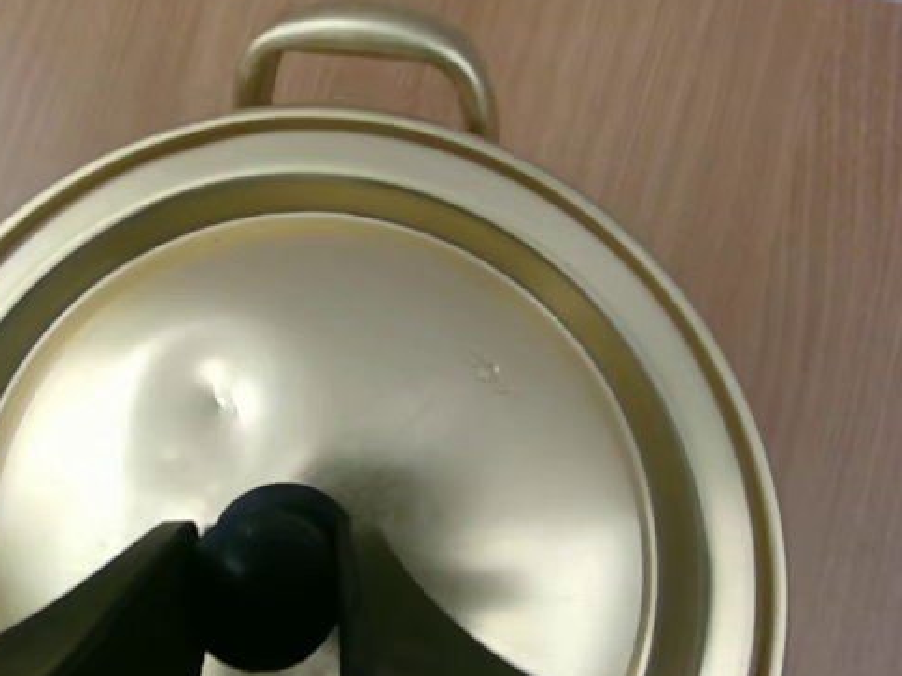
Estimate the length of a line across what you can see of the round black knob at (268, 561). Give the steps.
Real span ~ 3.1 cm
Opposite edges: (260, 670), (275, 484)
Span in pixels = sqrt((275 - 260)**2 + (670 - 484)**2) = 187 px
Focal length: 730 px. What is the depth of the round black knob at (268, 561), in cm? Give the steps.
Distance = focal length * real span / span in pixels = 730 * 3.1 / 187 = 12.1 cm
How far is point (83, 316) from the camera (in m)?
0.148
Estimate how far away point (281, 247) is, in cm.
14.6
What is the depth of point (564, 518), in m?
0.136
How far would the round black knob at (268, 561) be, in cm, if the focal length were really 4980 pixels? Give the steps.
Distance = focal length * real span / span in pixels = 4980 * 3.1 / 187 = 82.6 cm
